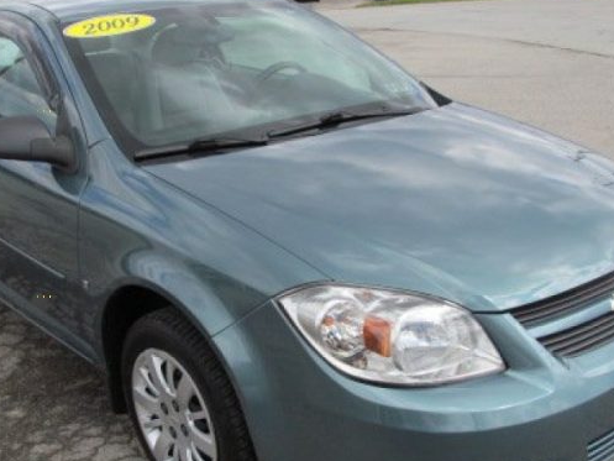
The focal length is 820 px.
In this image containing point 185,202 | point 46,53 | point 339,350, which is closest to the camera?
point 339,350

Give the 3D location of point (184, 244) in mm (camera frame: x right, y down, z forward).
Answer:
(-360, 40, 2405)

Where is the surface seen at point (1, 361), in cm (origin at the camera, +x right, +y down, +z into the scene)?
(-137, 59, 364)

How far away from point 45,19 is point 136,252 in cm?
132

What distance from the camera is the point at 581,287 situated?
7.55 feet

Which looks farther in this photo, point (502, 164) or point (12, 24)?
point (12, 24)

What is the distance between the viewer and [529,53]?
13319 millimetres

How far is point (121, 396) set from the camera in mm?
2910

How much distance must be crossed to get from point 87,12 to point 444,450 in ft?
7.66

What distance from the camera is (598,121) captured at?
317 inches

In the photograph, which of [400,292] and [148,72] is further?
[148,72]

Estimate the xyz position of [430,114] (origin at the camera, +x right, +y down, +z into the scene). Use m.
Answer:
(0.52, -0.49, 3.48)

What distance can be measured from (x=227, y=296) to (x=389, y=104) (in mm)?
1527

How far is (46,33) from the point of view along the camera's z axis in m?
3.20

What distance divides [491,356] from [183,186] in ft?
3.54

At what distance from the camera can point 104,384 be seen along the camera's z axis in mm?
3413

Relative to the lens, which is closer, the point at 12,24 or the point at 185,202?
the point at 185,202

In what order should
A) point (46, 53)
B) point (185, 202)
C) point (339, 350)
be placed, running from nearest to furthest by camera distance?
1. point (339, 350)
2. point (185, 202)
3. point (46, 53)

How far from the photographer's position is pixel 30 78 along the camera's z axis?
3.24 meters

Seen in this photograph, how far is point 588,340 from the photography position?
89.3 inches

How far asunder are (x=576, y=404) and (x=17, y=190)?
84.6 inches

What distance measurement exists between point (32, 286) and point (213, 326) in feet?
4.03

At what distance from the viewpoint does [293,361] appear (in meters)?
2.13
